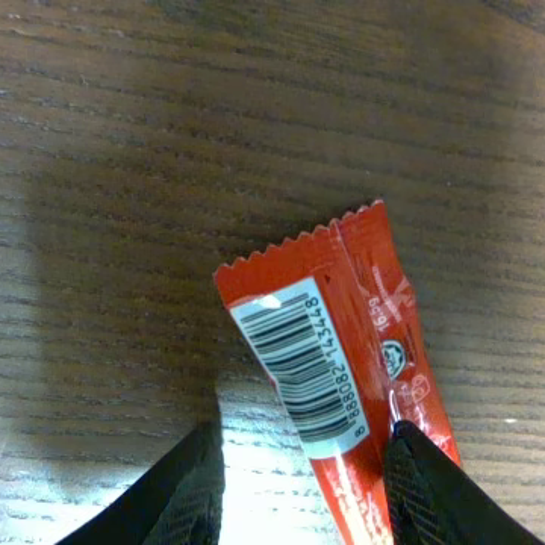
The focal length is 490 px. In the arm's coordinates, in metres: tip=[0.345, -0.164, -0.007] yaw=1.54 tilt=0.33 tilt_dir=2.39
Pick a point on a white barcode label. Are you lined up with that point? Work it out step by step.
White barcode label: at (285, 324)
Where the gripper would land: (289, 446)
Gap right in the picture ≈ -0.003 m
Gap up in the picture ≈ 0.027 m
Picture right, in the arm's axes = (cos(yaw), sin(yaw)) = (cos(1.54), sin(1.54)) = (0.031, 1.000)
Picture up, in the arm's axes = (-sin(yaw), cos(yaw)) = (-1.000, 0.031)
Move = gap right × picture right + gap up × picture up = -0.003 × (0.031, 1.000) + 0.027 × (-1.000, 0.031) = (-0.027, -0.002) m
Target = tip + move = (0.345, -0.164) + (-0.027, -0.002) = (0.318, -0.166) m
Length of the move = √((-0.027)² + (-0.002)²) = 0.027 m
Lined up (within 0.02 m)? 0.027 ≥ 0.02, so no
